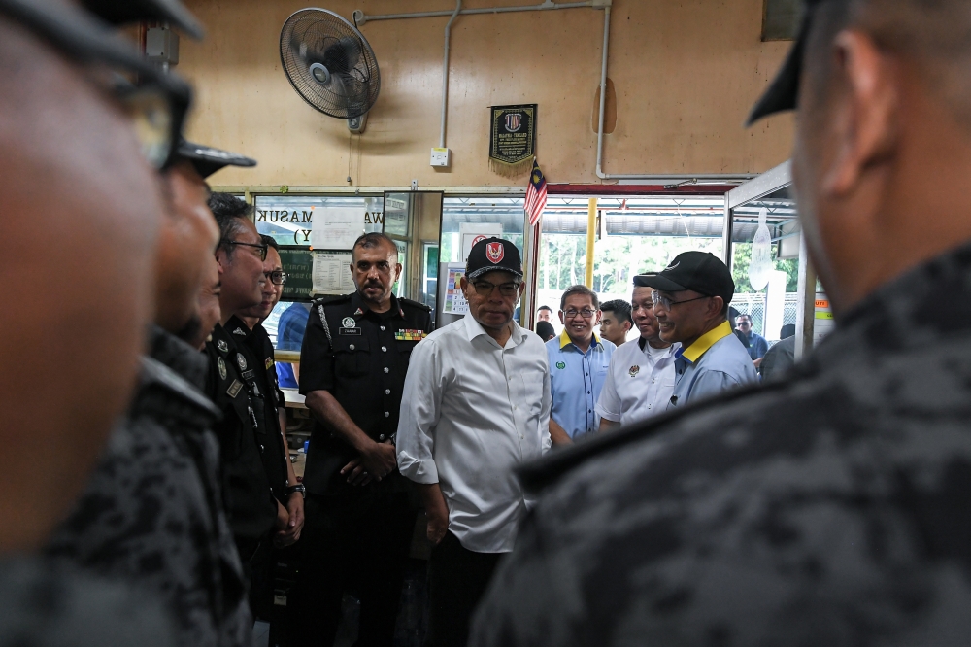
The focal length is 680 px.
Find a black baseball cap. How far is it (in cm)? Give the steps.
Pixel: (692, 276)
Edges: (635, 276), (731, 278)
Size in pixels = sqrt((731 - 635)^2 + (278 - 276)^2) = 96 px
Real size: about 27.4 cm
Distance from the camera = focal length * real size / size in pixels = 680 * 27.4 / 96 = 194.1 cm
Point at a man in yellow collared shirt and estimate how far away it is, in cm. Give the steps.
Pixel: (699, 325)
Edges: (682, 254), (715, 393)
Size in pixels = sqrt((715 - 682)^2 + (393 - 254)^2) = 143 px
Real size: about 40.6 cm
Distance from the camera = focal length * real size / size in pixels = 680 * 40.6 / 143 = 193.1 cm
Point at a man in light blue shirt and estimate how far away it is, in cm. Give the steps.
Pixel: (577, 367)
Edges: (569, 443), (583, 286)
Size in pixels = sqrt((583 - 569)^2 + (443 - 286)^2) = 158 px
Real size: about 65.1 cm
Distance from the camera = focal length * real size / size in pixels = 680 * 65.1 / 158 = 280.2 cm
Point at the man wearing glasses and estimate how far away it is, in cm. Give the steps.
Pixel: (247, 397)
Edges: (226, 193), (258, 610)
Size in pixels = sqrt((258 - 226)^2 + (610 - 193)^2) = 418 px
Real size: about 101.4 cm
Distance from the camera = focal length * real size / size in pixels = 680 * 101.4 / 418 = 165.0 cm
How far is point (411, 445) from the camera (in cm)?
181.9
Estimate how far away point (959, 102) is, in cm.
59.1
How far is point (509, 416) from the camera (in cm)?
186.7
